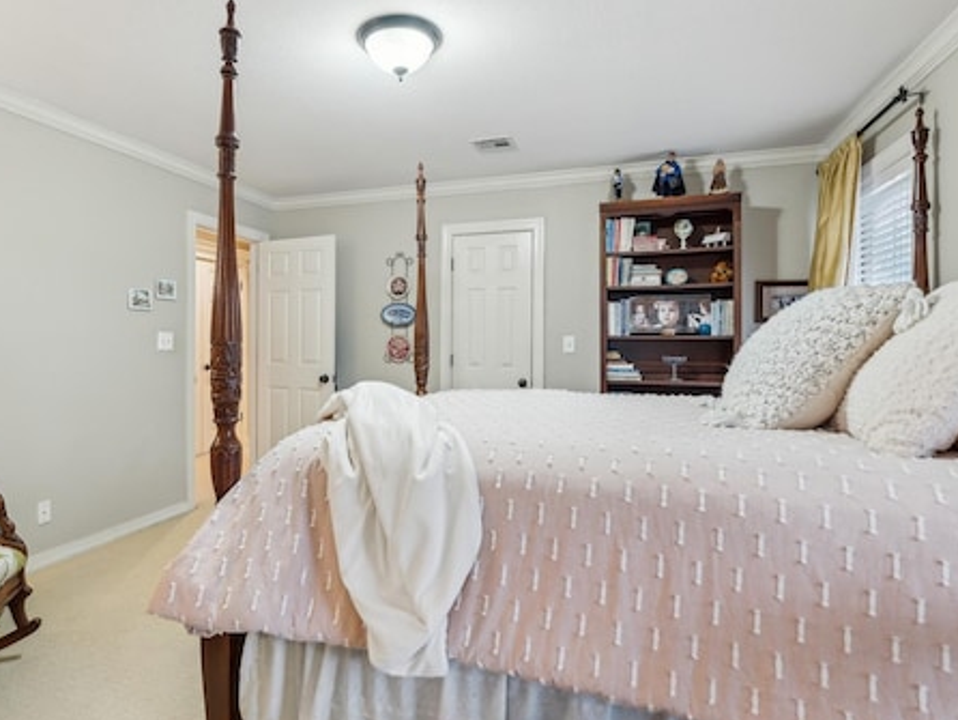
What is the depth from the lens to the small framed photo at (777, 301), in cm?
365.1
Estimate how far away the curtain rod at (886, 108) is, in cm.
259.0
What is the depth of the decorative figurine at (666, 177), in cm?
364.8
